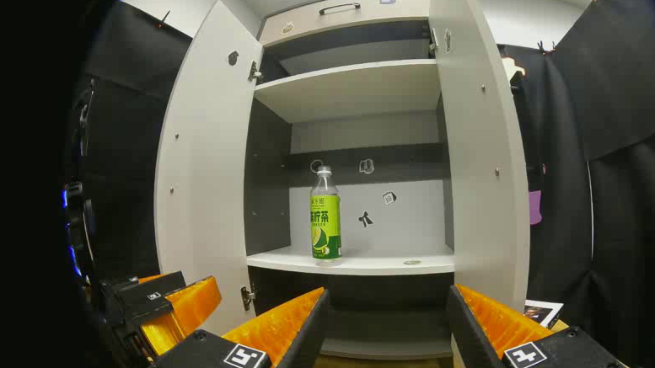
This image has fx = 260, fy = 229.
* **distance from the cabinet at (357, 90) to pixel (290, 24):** 34.6 cm
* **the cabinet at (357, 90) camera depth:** 62.2 cm
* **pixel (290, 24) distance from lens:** 60.0 cm
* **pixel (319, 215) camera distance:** 53.2 cm
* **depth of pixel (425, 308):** 59.1 cm
